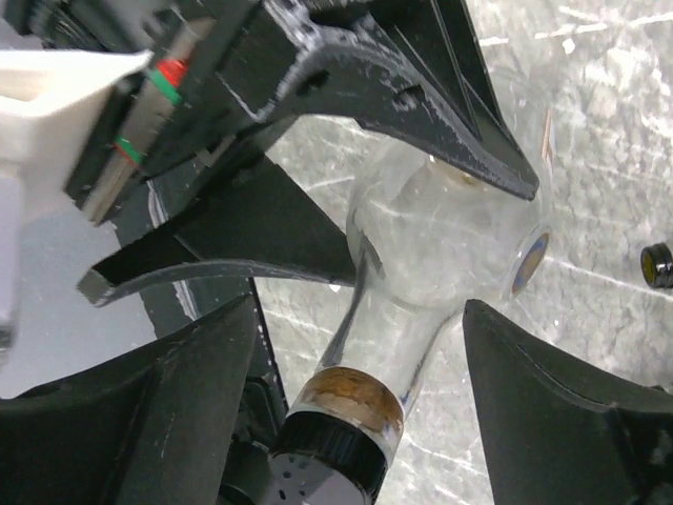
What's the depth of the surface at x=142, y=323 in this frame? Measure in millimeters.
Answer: 462
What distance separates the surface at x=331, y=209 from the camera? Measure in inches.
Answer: 14.2
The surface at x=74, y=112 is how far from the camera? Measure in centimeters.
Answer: 10.3
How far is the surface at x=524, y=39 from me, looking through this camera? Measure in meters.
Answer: 0.276
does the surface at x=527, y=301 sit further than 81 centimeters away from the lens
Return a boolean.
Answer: False
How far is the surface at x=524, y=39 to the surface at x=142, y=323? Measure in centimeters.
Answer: 41.2
